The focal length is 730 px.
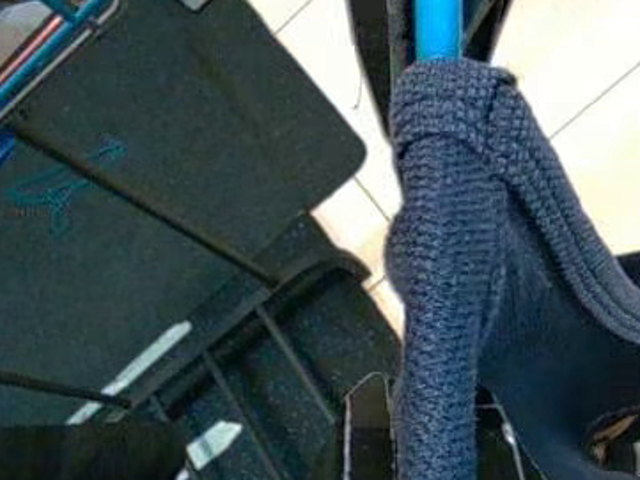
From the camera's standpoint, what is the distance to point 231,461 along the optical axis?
1.02m

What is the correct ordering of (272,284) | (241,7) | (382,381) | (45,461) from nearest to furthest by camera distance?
(382,381), (45,461), (272,284), (241,7)

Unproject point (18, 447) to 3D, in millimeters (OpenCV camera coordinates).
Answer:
(-185, 128, 442)

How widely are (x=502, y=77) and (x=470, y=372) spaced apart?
3.4cm

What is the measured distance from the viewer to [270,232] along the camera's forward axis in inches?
45.62

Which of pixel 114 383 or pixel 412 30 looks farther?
pixel 114 383

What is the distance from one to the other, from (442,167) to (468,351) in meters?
0.02

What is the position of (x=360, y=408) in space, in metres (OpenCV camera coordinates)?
(0.005, 0.021, 0.086)

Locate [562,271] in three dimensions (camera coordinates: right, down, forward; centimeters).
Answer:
(3.9, 0.5, 11.4)

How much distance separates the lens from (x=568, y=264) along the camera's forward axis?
11.3 centimetres

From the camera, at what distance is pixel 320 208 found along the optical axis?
1152 millimetres

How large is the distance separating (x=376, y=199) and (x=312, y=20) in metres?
0.39

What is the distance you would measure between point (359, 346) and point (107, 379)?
0.44m

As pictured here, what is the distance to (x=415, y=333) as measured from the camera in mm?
74

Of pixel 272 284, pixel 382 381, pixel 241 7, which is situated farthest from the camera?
pixel 241 7

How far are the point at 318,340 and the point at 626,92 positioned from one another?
1.871 feet

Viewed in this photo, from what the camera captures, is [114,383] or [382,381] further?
[114,383]

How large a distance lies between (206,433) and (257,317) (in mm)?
189

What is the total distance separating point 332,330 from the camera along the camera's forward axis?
3.446ft

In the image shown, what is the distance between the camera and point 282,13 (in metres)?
1.34

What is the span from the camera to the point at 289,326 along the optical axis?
1.08 meters

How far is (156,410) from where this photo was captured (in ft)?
3.29
